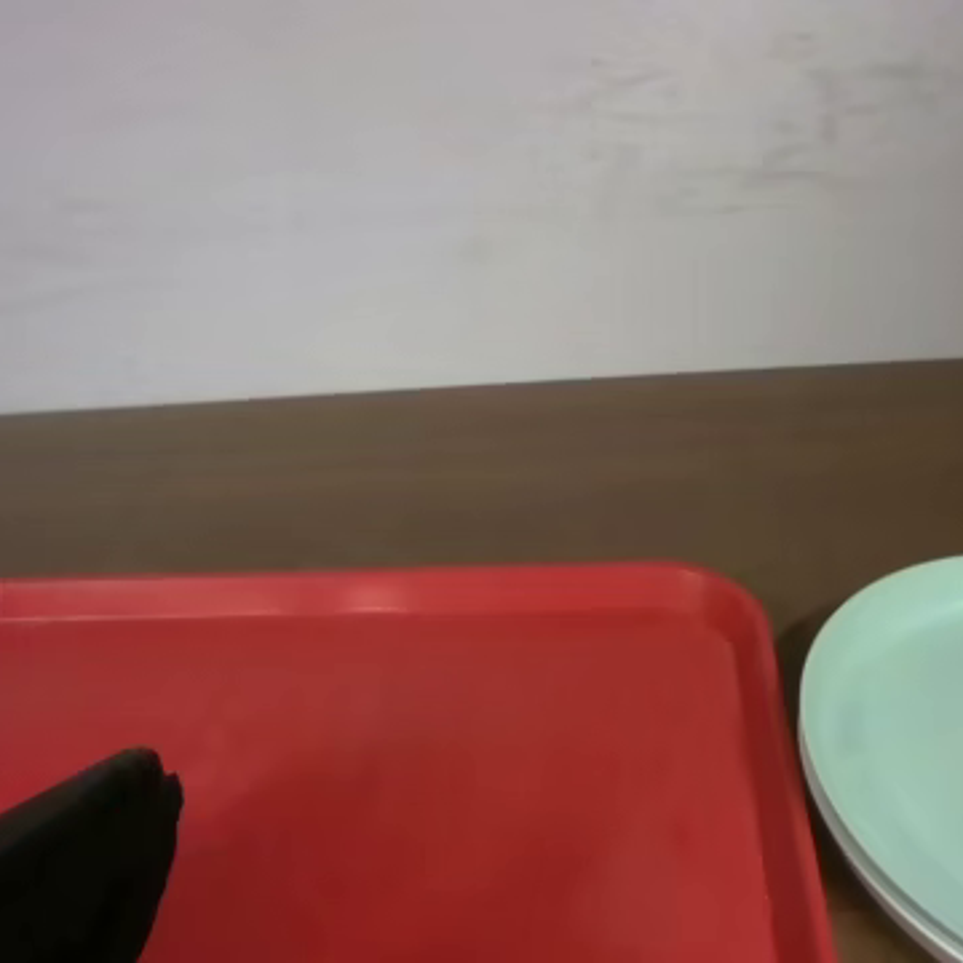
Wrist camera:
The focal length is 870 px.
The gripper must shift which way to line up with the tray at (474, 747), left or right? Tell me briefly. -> left
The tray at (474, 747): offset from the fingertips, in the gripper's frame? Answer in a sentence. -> It's 4.1 centimeters left, 15.3 centimeters down and 17.8 centimeters forward in the gripper's frame.
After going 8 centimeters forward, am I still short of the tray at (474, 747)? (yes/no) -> yes
